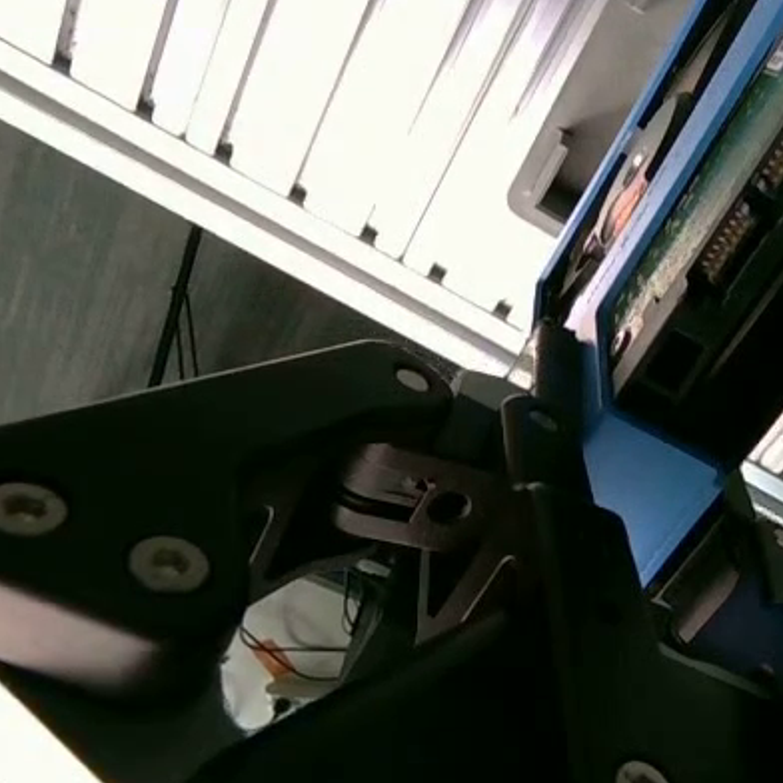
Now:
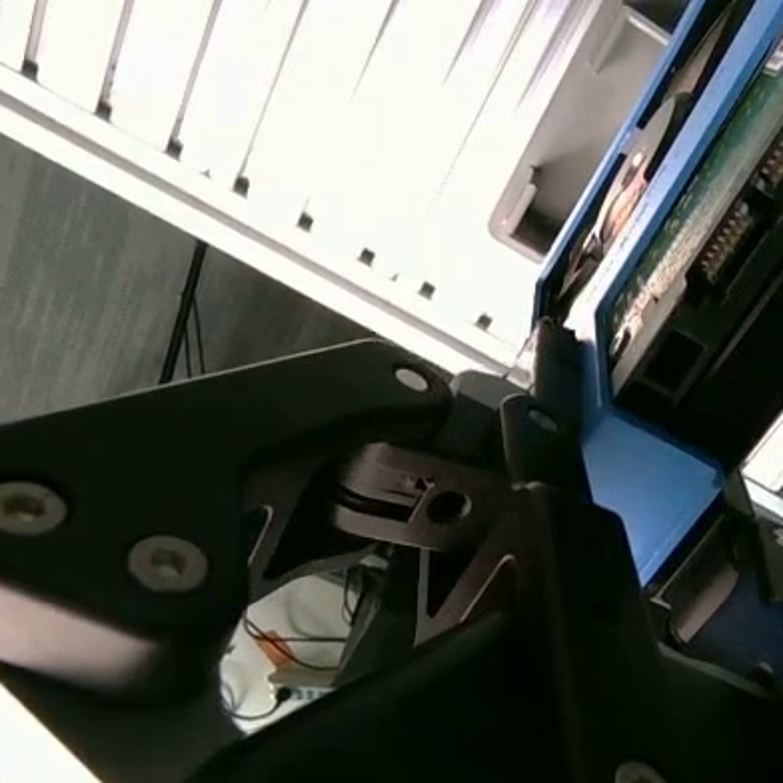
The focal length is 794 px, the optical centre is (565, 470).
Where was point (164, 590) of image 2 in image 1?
on the gripper
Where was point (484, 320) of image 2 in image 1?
[502, 308]
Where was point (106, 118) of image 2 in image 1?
[67, 72]
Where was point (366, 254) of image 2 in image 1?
[368, 232]
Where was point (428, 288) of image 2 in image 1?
[438, 271]
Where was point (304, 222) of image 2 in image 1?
[297, 194]
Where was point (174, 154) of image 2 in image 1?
[146, 115]
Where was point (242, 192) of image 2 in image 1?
[225, 159]
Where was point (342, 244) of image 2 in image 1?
[341, 221]
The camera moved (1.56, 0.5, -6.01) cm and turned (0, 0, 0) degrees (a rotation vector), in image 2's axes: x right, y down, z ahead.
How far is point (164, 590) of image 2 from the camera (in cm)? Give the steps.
Match in image 1: it moves with the camera, so can't triangulate
Depth ≈ 6.8 cm
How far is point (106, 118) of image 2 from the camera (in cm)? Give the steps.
Match in image 1: (67, 72)
Lens distortion: small
With the camera's turn undone = (67, 72) rotated by (0, 0, 0) degrees = (67, 72)
Shift in y = 72 − 118 = -46 px
Pixels from centre = 72 − 470 = -398 px
Depth = (focal length × move down − pixels from centre × move ahead) / shift = (794 × 0.5 − (-398) × (-6.01)) / (-46) = (397 − 2391.98) / (-46) = -1994.98 / (-46) = 43.4 cm
